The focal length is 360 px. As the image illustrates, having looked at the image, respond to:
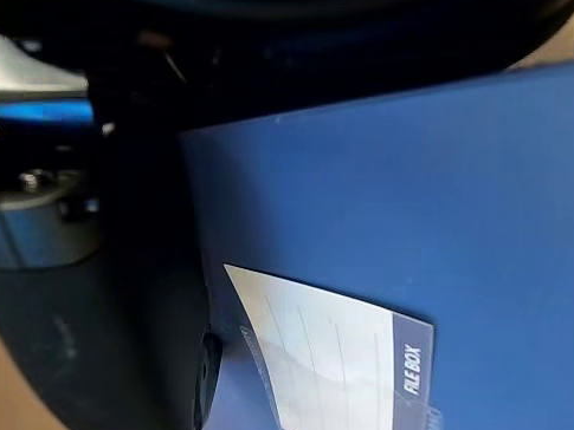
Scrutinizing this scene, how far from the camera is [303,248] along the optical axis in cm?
6.4

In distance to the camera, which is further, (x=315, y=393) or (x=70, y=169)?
(x=315, y=393)

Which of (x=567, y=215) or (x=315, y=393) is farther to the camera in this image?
(x=315, y=393)

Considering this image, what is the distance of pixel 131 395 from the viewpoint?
6.9 cm

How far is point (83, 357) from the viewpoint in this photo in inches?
2.46

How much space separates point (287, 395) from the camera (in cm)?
9.5

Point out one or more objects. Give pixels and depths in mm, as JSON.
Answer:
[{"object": "white label pocket", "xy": [342, 395], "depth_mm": 79}]

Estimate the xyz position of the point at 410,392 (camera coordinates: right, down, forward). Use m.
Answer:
(0.023, 0.033, 0.066)

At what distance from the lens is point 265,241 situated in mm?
70

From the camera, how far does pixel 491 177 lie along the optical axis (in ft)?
0.140

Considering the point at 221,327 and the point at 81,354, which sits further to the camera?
the point at 221,327

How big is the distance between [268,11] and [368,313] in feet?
0.162

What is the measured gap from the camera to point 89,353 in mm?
62

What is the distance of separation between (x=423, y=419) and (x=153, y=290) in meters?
0.057

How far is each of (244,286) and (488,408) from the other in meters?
0.051

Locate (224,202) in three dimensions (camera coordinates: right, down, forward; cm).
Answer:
(-1.3, -0.3, 7.2)

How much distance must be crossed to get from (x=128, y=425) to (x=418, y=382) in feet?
0.202

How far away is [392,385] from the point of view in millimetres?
68
